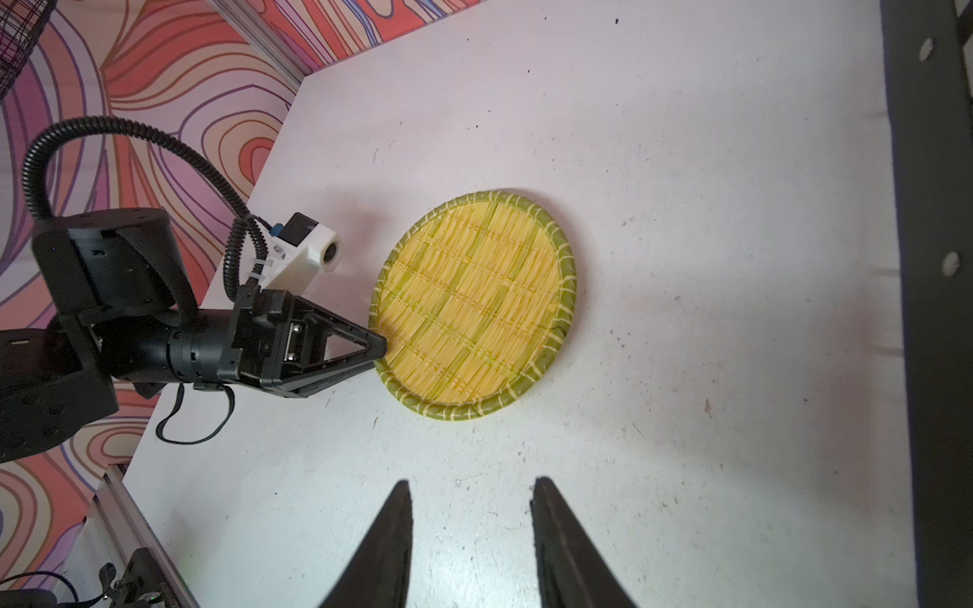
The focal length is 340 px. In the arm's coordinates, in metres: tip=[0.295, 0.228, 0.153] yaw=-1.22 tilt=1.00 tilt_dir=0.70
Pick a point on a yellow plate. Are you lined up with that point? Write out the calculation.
Yellow plate: at (471, 311)
Spot straight below the gripper: (588, 491)
Gap right in the image ≈ -0.076 m
Gap up in the image ≈ 0.124 m
Image right, in the arm's axes = (cos(yaw), sin(yaw)) = (cos(-1.22), sin(-1.22)) = (0.344, -0.939)
Image up, in the arm's axes = (-sin(yaw), cos(yaw)) = (0.939, 0.344)
Move = gap right × image right + gap up × image up = -0.076 × (0.344, -0.939) + 0.124 × (0.939, 0.344) = (0.090, 0.114) m
New position = tip + move = (0.295, 0.228) + (0.090, 0.114) = (0.385, 0.342) m
Length of the move = √(0.090² + 0.114²) = 0.145 m
Lined up (within 0.02 m)? 0.145 ≥ 0.02, so no
